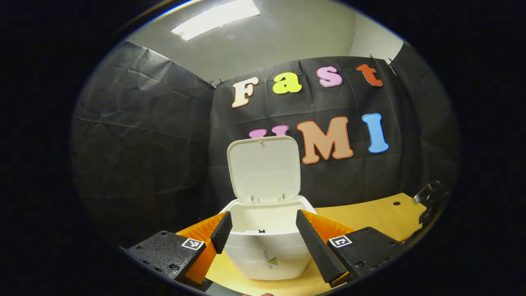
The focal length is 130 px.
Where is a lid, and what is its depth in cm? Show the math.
Position in the image: (264, 157)
Endpoints: (229, 174), (299, 166)
Apparent size = sqrt((299 - 229)^2 + (174 - 166)^2) = 70 px
Physical size ≈ 19.4 cm
Depth = focal length * physical size / apparent size = 130 * 19.4 / 70 = 36.0 cm
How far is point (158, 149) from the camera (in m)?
0.595
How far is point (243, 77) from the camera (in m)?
1.027
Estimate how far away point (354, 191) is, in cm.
66.2
